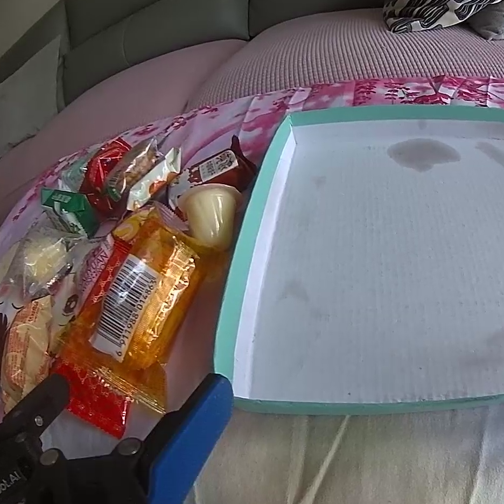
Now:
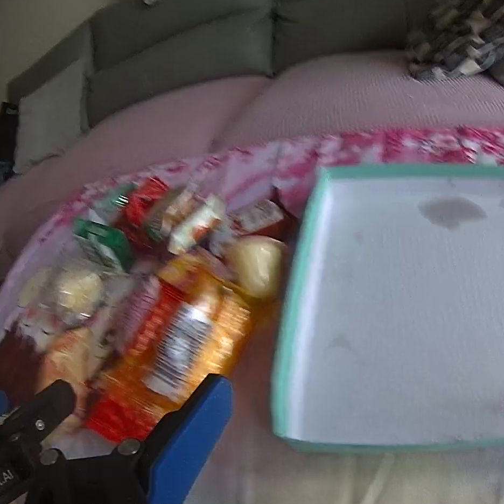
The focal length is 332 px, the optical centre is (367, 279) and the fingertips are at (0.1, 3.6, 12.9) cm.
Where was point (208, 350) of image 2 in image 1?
[152, 303]
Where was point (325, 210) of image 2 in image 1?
[285, 156]
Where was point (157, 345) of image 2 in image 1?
[104, 302]
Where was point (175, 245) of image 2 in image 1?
[132, 202]
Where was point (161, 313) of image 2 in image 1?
[111, 270]
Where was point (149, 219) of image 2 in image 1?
[109, 180]
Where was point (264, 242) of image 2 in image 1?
[216, 189]
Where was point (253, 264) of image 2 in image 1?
[206, 213]
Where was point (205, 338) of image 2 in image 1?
[150, 291]
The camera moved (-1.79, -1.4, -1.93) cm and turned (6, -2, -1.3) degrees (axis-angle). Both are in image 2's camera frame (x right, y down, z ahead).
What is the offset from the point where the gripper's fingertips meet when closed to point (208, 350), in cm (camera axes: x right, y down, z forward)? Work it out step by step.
Same point in image 1: (152, 303)
Lens distortion: too large to triangulate
Depth by eye ≈ 16.6 cm
Right of the camera ≈ -8.8 cm
Down from the camera ≈ 3.9 cm
Offset = (right, down, depth) − fingertips = (-8.8, 3.9, 16.6) − (0.1, 3.6, 12.9) = (-8.9, 0.3, 3.7) cm
Is that point where the fingertips would close? no
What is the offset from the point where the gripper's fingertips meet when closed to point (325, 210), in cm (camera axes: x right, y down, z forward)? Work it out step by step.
Same point in image 1: (285, 156)
Lens distortion: too large to triangulate
Depth by eye ≈ 28.4 cm
Right of the camera = (x − centre x) × depth / focal length = (325 − 367) × 28.4 / 332 = -3.6 cm
Down from the camera = (y − centre y) × depth / focal length = (210 − 279) × 28.4 / 332 = -5.9 cm
Offset = (right, down, depth) − fingertips = (-3.6, -5.9, 28.4) − (0.1, 3.6, 12.9) = (-3.7, -9.5, 15.5) cm
Is that point where the fingertips would close? no
